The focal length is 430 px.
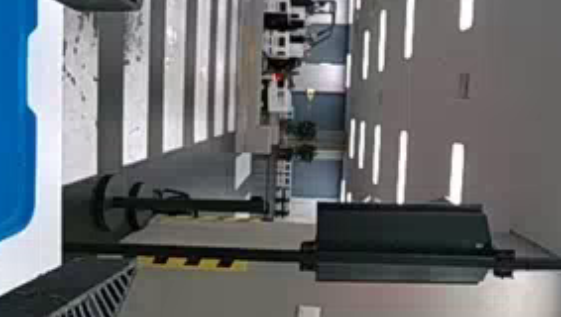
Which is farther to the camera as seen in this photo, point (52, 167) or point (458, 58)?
point (458, 58)

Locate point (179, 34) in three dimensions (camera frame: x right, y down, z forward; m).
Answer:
(-0.845, -1.044, 3.574)

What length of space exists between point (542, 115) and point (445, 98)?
81.03 inches

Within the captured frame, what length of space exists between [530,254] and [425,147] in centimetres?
290.1

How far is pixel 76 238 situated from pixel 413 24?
5.71 meters

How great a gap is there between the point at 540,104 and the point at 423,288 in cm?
153.8

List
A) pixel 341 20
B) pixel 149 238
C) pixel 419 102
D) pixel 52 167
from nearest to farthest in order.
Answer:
pixel 52 167, pixel 149 238, pixel 419 102, pixel 341 20

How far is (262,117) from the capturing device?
31.572 feet

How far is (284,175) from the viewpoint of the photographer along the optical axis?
42.050 feet

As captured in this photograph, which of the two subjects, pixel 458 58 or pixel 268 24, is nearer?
pixel 458 58

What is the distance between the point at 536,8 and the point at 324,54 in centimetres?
1036.2

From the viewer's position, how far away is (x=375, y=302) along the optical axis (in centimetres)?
250.8

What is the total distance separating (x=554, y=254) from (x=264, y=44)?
24.667 ft

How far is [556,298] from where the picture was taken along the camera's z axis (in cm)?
243.9

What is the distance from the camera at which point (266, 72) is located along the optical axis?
380.03 inches

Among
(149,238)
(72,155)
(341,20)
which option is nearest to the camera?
(72,155)

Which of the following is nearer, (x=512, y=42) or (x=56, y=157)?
(x=56, y=157)

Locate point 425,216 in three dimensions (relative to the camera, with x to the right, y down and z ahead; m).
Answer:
(0.606, 0.243, 1.788)

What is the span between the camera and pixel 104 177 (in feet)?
7.94

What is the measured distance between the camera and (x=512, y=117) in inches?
129.03

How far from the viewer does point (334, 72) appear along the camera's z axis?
43.025ft

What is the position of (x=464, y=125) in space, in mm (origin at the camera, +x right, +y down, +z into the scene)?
(1853, -332, 4225)

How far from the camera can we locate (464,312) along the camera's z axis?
97.73 inches
